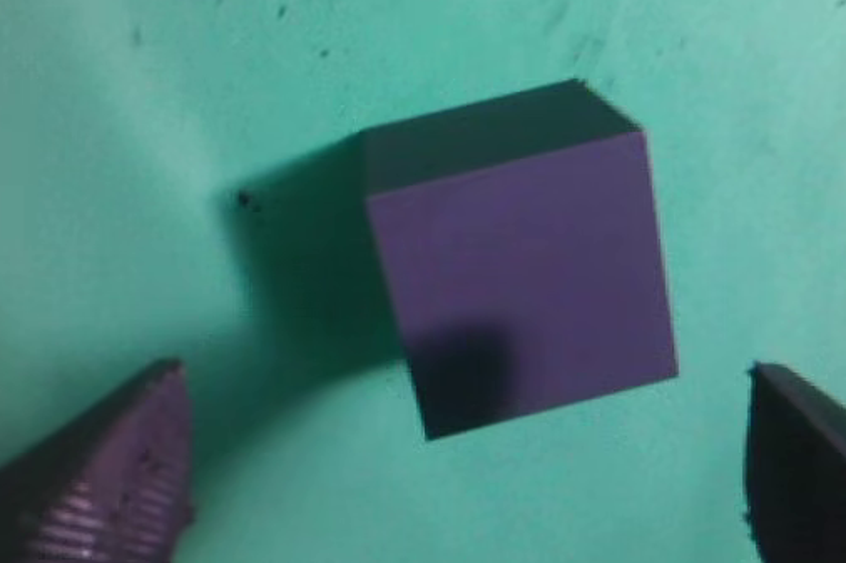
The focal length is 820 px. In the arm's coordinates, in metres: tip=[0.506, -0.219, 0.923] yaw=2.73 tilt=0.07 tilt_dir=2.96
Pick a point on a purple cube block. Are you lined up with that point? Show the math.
Purple cube block: at (520, 281)
Going straight down, the gripper lands at: (442, 213)
Gap right in the picture ≈ 0.017 m
Gap up in the picture ≈ -0.016 m
Picture right, in the arm's axes = (cos(yaw), sin(yaw)) = (cos(2.73), sin(2.73)) = (-0.916, 0.400)
Picture up, in the arm's axes = (-sin(yaw), cos(yaw)) = (-0.400, -0.916)
Move = gap right × picture right + gap up × picture up = 0.017 × (-0.916, 0.400) + (-0.016) × (-0.400, -0.916) = (-0.009, 0.021) m
Target = tip + move = (0.506, -0.219) + (-0.009, 0.021) = (0.497, -0.198) m
Length of the move = √((-0.009)² + 0.021²) = 0.023 m
Lined up (within 0.02 m)? 0.023 ≥ 0.02, so no
